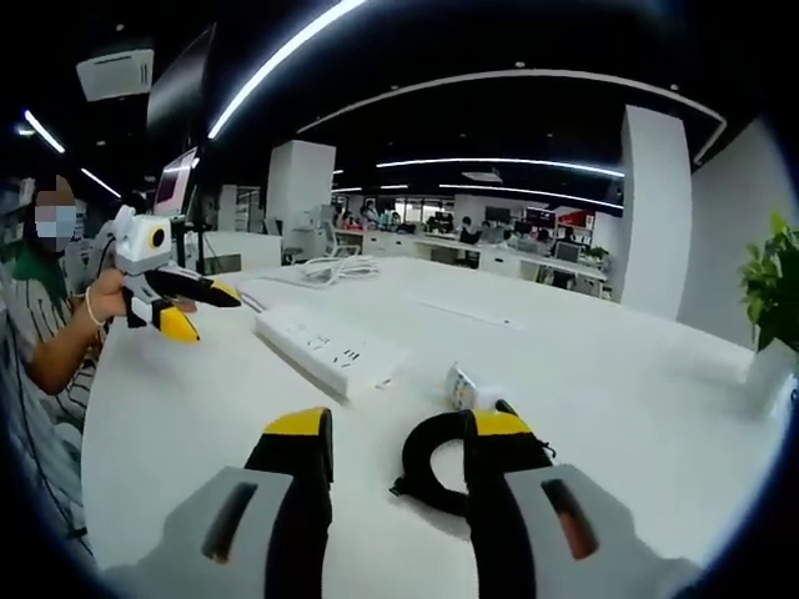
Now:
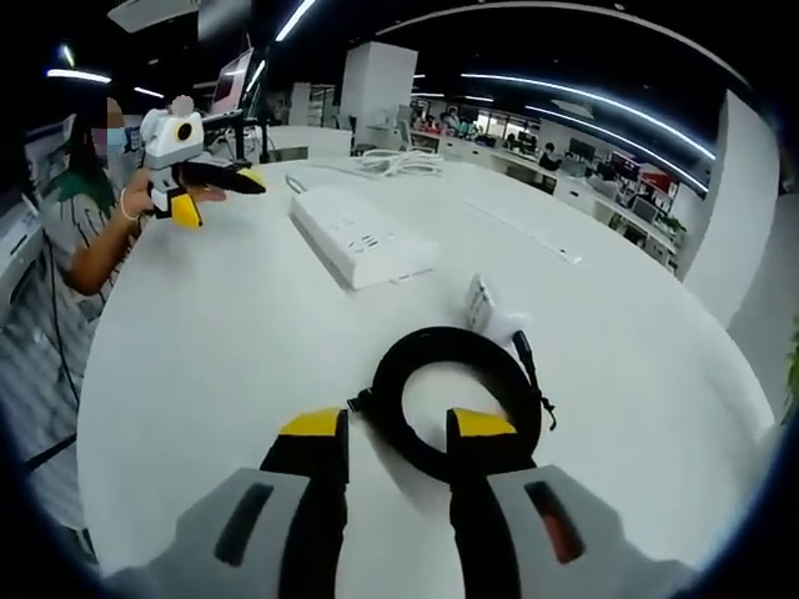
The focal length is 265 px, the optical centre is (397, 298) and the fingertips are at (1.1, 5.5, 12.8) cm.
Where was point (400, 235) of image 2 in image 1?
[372, 344]
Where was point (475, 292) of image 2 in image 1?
[454, 380]
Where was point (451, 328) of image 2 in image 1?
[449, 413]
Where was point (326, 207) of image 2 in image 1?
[295, 326]
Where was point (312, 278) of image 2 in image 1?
[304, 395]
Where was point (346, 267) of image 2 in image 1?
[337, 382]
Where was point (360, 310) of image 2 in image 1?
[362, 416]
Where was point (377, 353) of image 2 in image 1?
[396, 447]
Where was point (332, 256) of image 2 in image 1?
[318, 373]
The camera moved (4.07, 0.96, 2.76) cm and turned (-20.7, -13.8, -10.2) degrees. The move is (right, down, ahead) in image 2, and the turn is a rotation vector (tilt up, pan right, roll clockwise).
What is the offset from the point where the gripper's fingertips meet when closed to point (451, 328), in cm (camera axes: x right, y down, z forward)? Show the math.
Match in image 1: (449, 413)
Lens distortion: small
With the camera's turn undone = (449, 413) rotated by (20.7, 13.8, 10.2) degrees = (499, 327)
Shift in x = 499 − 451 = 48 px
Pixels from centre = 499 − 397 = 102 px
Depth = (focal length × move right − pixels from centre × move ahead) / shift = (265 × 4.07 − 102 × 2.76) / 48 = (1078.55 − 281.52) / 48 = 797.03 / 48 = 16.6 cm
Right of the camera = (x − centre x) × depth / focal length = (451 − 397) × 16.6 / 265 = 3.4 cm
Down from the camera = (y − centre y) × depth / focal length = (328 − 298) × 16.6 / 265 = 1.9 cm
From the fingertips = (right, down, depth) − fingertips = (3.4, 1.9, 16.6) − (1.1, 5.5, 12.8) = (2.3, -3.6, 3.8) cm
Would the fingertips close on that exact spot? no
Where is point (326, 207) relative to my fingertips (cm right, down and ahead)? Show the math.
Match in image 1: (295, 326)
Lens distortion: small
With the camera's turn undone = (295, 326) rotated by (20.7, 13.8, 10.2) degrees = (366, 217)
Shift in x = 366 − 326 = 40 px
Pixels from centre = 366 − 397 = -31 px
Depth = (focal length × move right − pixels from centre × move ahead) / shift = (265 × 4.07 − (-31) × 2.76) / 40 = (1078.55 − (-85.56)) / 40 = 1164.11 / 40 = 29.1 cm
Right of the camera ≈ -8.4 cm
Down from the camera ≈ -10.7 cm
From the fingertips = (right, down, depth) − fingertips = (-8.4, -10.7, 29.1) − (1.1, 5.5, 12.8) = (-9.5, -16.2, 16.3) cm
Would the fingertips close on that exact spot? no
